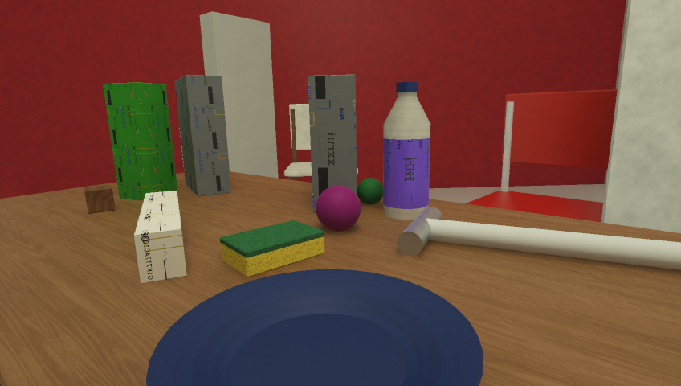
Input: How much distance lies between the box at (x=332, y=132) and the spot at pixel (x=630, y=203), point to point in cm? Number only.
Output: 83.3
Input: what depth is the hammer at (x=538, y=241) at
(Unit: cm) Number only.
Output: 38.5
Input: From where this photo was taken, how far away is the block at (x=99, y=199) in cm? Number only.
Output: 60.4
